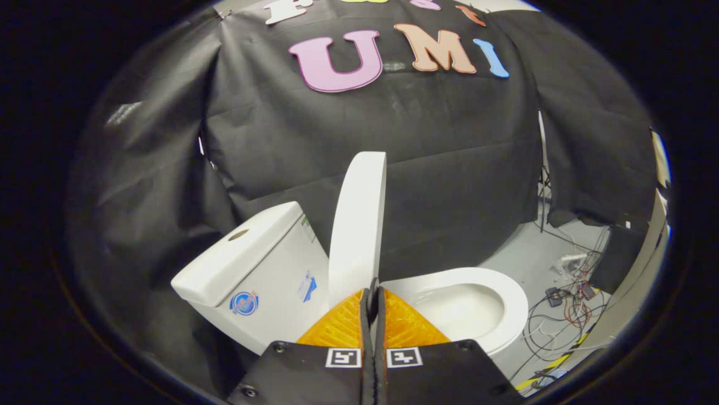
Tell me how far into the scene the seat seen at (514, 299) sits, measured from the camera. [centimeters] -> 28.0
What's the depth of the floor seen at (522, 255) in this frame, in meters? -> 0.837
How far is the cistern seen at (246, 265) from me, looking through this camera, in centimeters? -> 24.1
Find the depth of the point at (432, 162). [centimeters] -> 68.2
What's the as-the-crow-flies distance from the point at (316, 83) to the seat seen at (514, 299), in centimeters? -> 87.2
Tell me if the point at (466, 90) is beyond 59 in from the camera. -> nope
